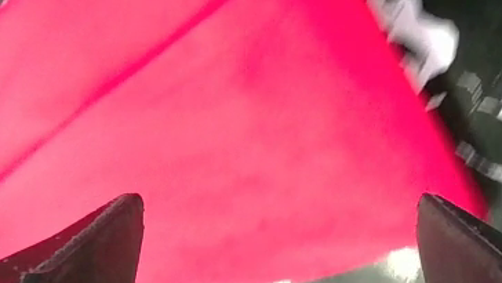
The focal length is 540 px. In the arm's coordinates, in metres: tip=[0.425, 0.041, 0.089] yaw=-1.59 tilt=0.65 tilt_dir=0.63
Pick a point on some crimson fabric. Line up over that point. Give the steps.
Crimson fabric: pixel (197, 61)
Going straight down, the gripper lands at: (353, 127)
Gap right in the picture ~ -0.067 m
Gap up in the picture ~ 0.020 m
Picture right, in the arm's axes = (cos(yaw), sin(yaw)) = (cos(-1.59), sin(-1.59)) = (-0.019, -1.000)
Picture up, in the arm's axes = (-sin(yaw), cos(yaw)) = (1.000, -0.019)
Move = gap right * picture right + gap up * picture up = -0.067 * (-0.019, -1.000) + 0.020 * (1.000, -0.019) = (0.021, 0.067) m
Goal = tip + move = (0.425, 0.041) + (0.021, 0.067) = (0.446, 0.108) m
Distance to move = sqrt(0.021**2 + 0.067**2) = 0.070 m
Lined up before moving (within 0.02 m)? 0.070 >= 0.02, so no
